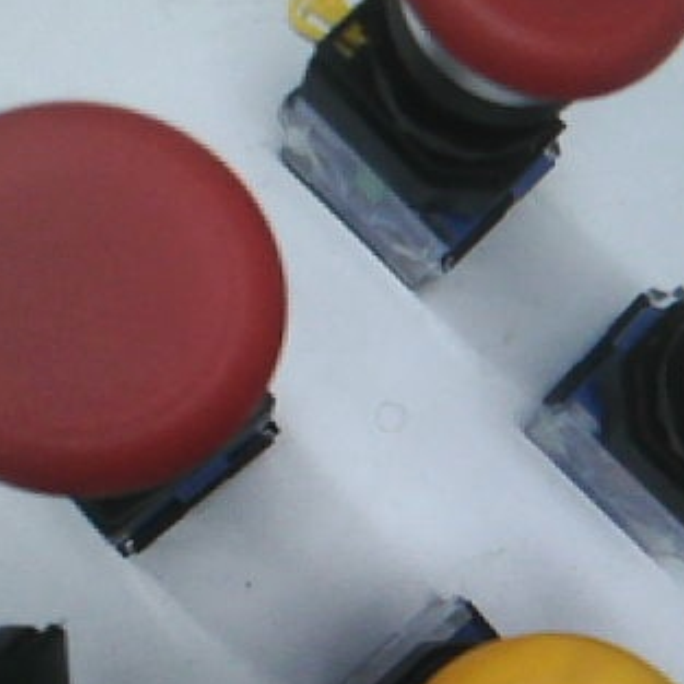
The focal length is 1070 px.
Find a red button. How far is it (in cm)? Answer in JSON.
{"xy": [75, 300], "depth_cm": 10.1}
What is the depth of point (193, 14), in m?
0.187
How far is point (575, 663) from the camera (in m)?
0.108
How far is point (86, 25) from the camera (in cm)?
18.2
